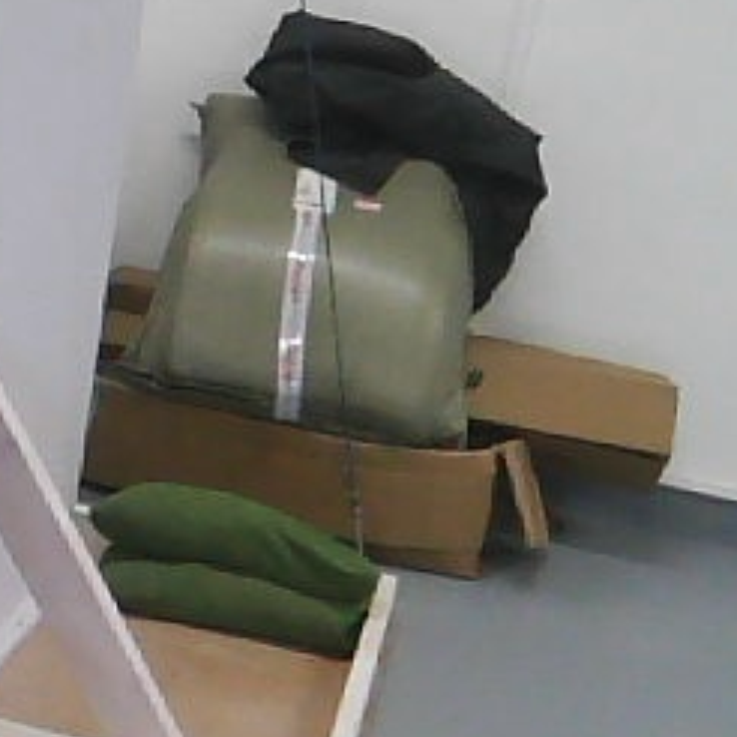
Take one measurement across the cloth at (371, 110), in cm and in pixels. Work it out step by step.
Physical size ≈ 62.1 cm
Endpoints: (276, 33), (522, 234)
Apparent size = √((522 − 276)² + (234 − 33)²) = 318 px
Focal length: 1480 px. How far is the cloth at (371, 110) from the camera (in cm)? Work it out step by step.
Distance = focal length × physical size ÷ apparent size = 1480 × 62.1 ÷ 318 = 289.0 cm
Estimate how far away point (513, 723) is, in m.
2.33
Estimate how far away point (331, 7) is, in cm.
308.3
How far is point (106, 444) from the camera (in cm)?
283.4
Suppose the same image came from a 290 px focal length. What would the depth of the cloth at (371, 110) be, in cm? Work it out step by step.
Distance = focal length × physical size ÷ apparent size = 290 × 62.1 ÷ 318 = 56.6 cm
